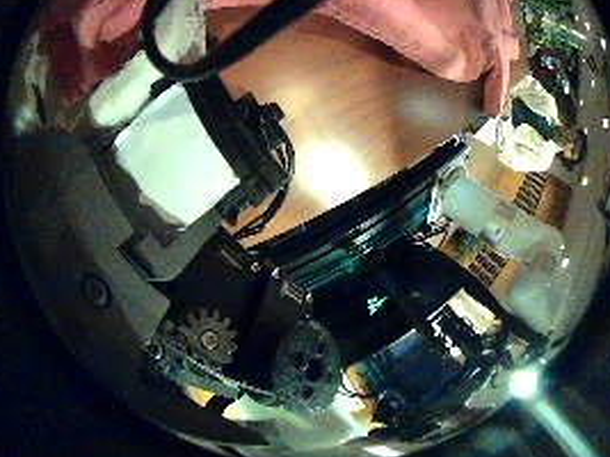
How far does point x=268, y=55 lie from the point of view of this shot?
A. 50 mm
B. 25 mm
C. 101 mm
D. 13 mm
A

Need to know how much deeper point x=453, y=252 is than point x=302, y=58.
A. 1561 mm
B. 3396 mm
B

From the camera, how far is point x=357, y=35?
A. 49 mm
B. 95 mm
A

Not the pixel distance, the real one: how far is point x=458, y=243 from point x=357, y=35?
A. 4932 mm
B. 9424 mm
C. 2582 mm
A

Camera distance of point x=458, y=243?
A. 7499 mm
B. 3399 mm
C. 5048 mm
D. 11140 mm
B

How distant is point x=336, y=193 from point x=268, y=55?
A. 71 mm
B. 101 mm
B

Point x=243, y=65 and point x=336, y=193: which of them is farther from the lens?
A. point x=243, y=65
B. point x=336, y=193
B

